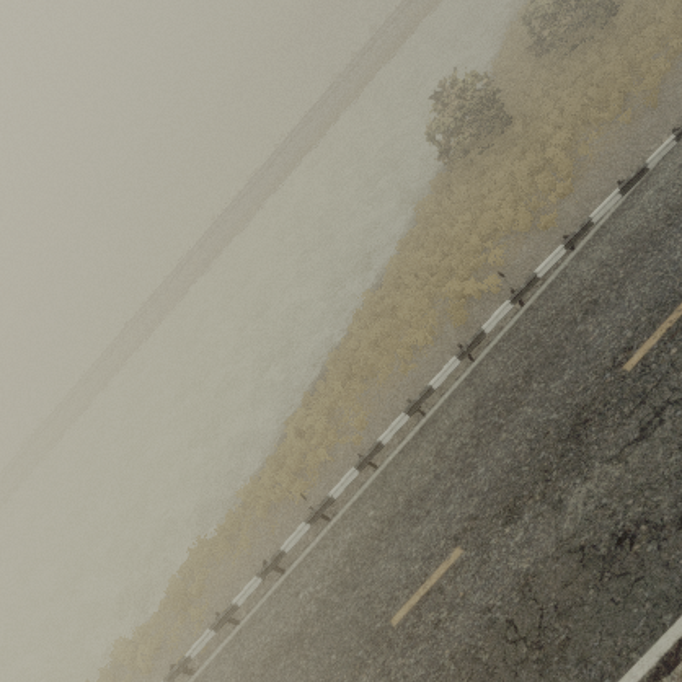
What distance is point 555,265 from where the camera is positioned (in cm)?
1473

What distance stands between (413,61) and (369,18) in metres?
20.8

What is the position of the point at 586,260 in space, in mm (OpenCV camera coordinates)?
(6338, -2080, 13859)

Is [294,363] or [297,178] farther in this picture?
[297,178]

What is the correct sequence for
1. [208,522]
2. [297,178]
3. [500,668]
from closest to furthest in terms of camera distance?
[500,668] < [208,522] < [297,178]

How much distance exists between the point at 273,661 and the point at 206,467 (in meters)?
10.9

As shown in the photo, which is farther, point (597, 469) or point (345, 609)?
point (345, 609)

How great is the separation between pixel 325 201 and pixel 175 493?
18.4m

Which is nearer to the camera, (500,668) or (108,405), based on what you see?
(500,668)

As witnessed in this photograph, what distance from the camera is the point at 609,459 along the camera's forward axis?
10343mm

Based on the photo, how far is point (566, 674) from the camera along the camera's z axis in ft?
28.8

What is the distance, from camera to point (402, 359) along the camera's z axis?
16908 mm

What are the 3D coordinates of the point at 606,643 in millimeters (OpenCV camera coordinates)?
(4353, 4999, 8676)

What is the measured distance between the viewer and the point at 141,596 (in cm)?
2006

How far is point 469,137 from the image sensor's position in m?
20.0

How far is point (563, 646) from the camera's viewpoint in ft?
29.6

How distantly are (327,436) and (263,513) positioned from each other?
3.25m

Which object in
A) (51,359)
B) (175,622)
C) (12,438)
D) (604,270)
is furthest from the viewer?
(51,359)

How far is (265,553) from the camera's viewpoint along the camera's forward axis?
15.9 metres

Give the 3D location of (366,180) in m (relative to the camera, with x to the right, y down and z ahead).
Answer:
(1.32, -8.74, 28.78)

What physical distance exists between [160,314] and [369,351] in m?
26.7

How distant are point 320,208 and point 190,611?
74.2 ft
